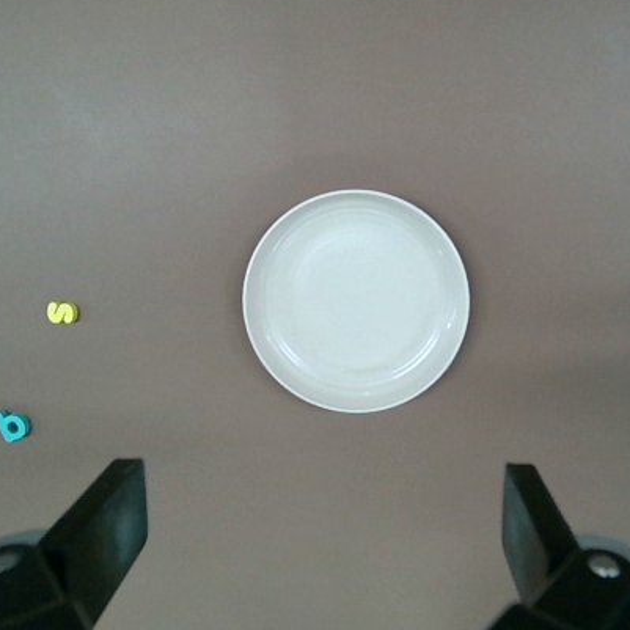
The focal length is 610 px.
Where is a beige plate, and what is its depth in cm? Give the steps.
Position in the image: (354, 299)
Endpoints: (242, 302), (470, 302)
Span in the image = 470 − 242 = 228 px
Actual span ≈ 20.0 cm
Distance = focal length × actual span ÷ span in the image = 610 × 20.0 ÷ 228 = 53.5 cm
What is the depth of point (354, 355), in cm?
55.8
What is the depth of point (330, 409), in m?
0.550
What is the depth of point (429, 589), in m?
0.584
